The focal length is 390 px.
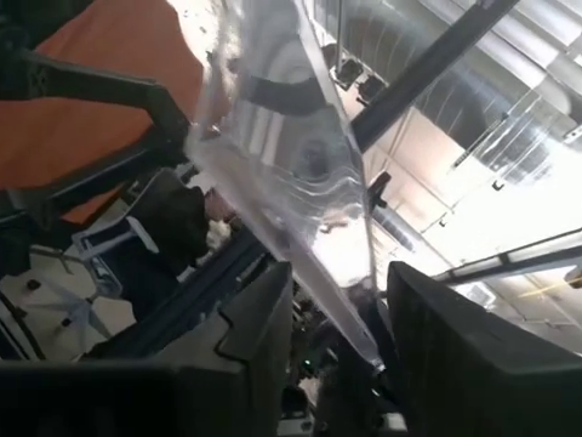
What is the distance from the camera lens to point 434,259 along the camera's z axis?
395.9 cm

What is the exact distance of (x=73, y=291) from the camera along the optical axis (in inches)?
81.64

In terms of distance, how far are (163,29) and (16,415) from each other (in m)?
2.512

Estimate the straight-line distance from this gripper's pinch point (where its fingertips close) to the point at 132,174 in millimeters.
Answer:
491

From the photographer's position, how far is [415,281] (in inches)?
3.64

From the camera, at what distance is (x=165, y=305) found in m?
0.459

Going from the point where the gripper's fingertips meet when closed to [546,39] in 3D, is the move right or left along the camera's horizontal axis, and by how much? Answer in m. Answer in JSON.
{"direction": "right", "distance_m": 1.084}

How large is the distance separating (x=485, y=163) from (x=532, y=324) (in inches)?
85.56

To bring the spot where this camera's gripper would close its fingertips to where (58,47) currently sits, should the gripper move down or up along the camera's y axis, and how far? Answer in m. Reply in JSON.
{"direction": "up", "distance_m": 0.800}

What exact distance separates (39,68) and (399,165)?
3.326m

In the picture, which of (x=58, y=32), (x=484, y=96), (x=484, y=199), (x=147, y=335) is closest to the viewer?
(x=147, y=335)

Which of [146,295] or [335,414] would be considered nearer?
[335,414]

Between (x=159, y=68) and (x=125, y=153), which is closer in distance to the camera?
(x=125, y=153)

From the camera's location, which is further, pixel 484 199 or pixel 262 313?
pixel 484 199

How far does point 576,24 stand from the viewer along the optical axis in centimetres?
145.2

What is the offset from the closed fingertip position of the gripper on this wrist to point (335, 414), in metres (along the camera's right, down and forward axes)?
(0.008, 0.083, 0.093)

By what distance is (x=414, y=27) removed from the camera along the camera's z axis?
2.179 meters

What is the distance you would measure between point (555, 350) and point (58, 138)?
7.612ft

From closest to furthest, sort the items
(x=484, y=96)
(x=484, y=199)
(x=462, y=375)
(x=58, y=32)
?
(x=462, y=375)
(x=58, y=32)
(x=484, y=96)
(x=484, y=199)

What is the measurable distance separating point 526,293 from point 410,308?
4156mm

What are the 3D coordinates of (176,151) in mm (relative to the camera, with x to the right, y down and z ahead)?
(-159, -94, 555)

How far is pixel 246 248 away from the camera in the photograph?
0.464 meters

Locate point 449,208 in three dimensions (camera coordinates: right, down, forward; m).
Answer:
(1.355, -0.089, 3.306)

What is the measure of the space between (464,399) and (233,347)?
4.3 cm

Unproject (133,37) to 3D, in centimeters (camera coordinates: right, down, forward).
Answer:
(-82.3, -95.4, 208.9)

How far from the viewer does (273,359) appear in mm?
76

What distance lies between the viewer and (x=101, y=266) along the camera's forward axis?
1859 millimetres
